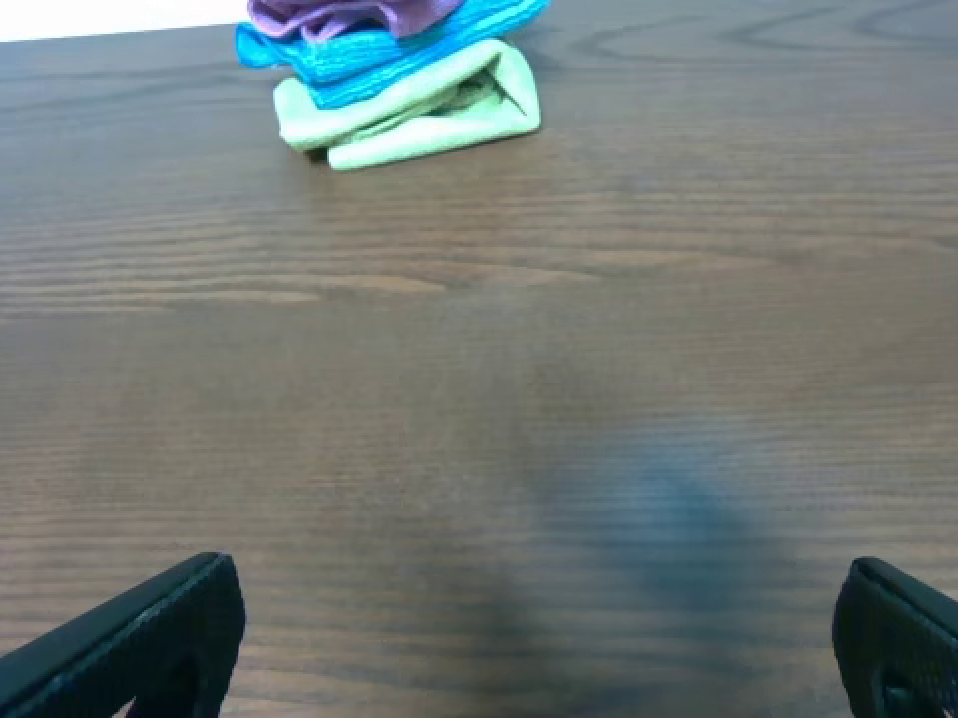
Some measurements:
the green terry cloth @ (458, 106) offset from the gripper tips along pointing direction (centimeters): 34.8
planar fingertip move to the green terry cloth (centimeters): left by 4.4; up by 3.8
